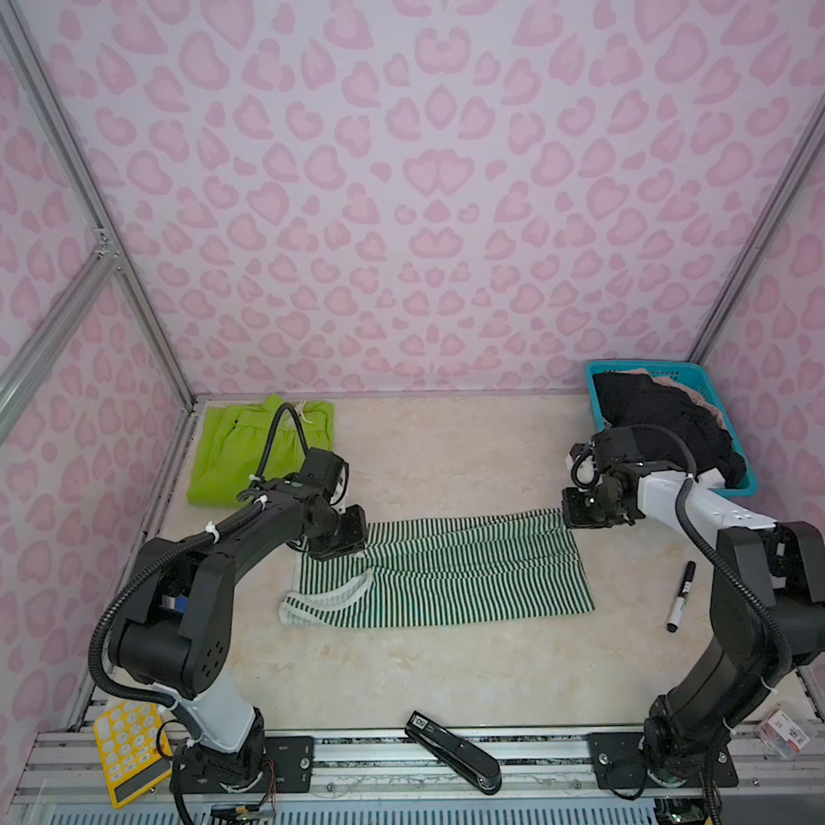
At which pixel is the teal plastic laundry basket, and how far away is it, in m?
(695, 379), 1.132 m
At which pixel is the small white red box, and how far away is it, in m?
(779, 734), 0.753 m
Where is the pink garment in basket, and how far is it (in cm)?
(665, 379), 114.7 cm
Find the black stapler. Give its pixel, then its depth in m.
(474, 765), 0.698 m
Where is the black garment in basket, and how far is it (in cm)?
(709, 449), 99.3 cm
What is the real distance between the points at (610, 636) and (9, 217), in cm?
113.3
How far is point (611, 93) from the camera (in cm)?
80.2
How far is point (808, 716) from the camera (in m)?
0.784
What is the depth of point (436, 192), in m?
0.915
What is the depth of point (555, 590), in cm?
91.5
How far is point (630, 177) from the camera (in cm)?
89.5
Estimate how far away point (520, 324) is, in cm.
112.0
